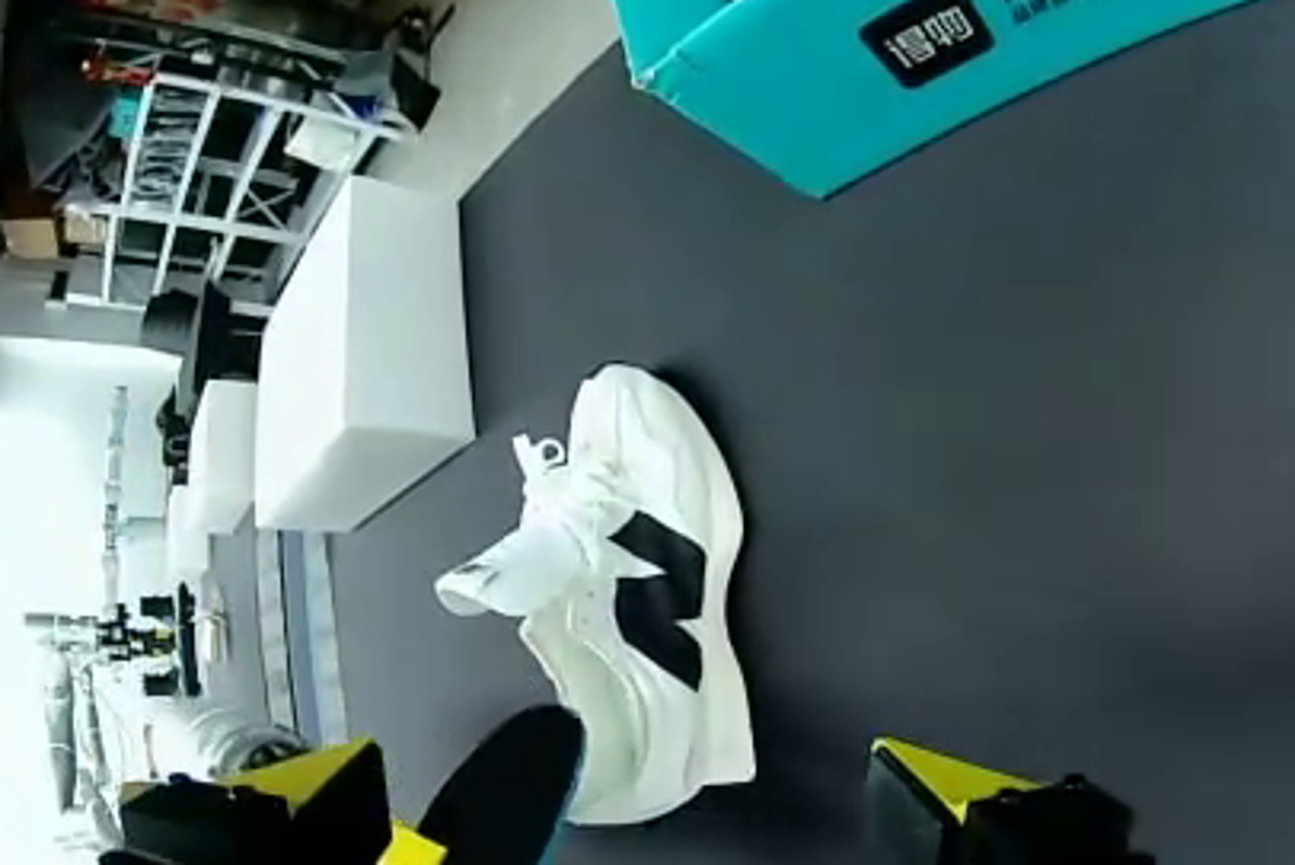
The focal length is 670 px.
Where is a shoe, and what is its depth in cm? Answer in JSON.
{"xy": [614, 566], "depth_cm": 37.4}
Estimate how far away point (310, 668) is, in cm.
110.6
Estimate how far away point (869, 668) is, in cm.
34.3
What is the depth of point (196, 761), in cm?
37.6
